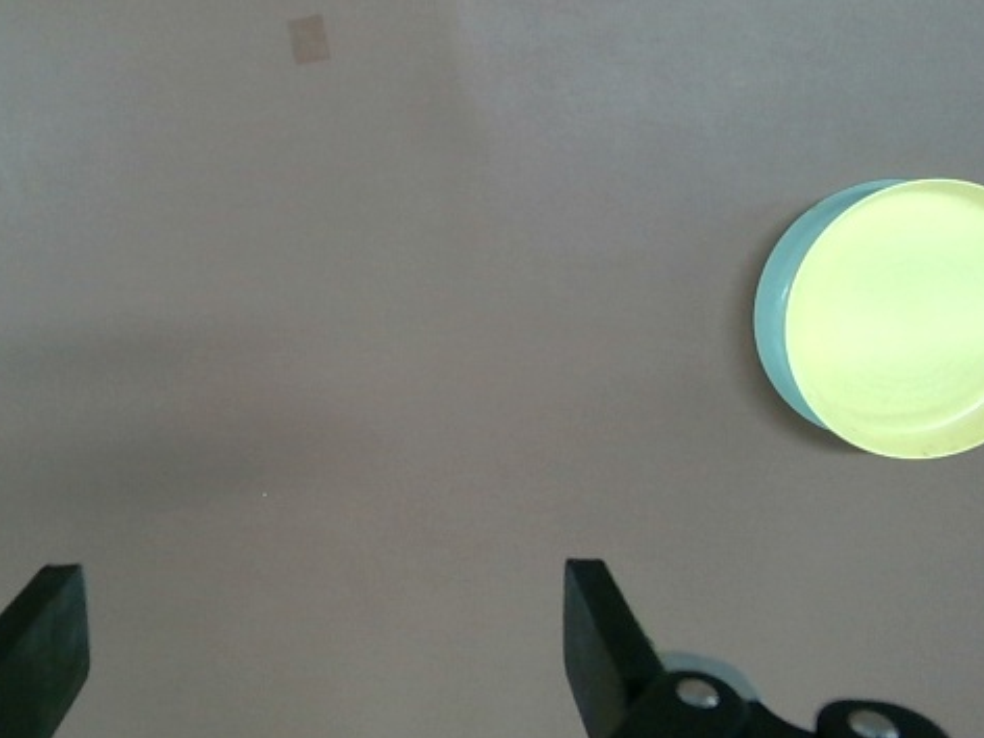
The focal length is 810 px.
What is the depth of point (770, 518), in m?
0.574
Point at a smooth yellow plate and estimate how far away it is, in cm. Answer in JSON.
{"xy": [912, 313], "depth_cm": 54.5}
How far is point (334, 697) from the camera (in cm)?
59.3
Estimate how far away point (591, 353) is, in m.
0.561
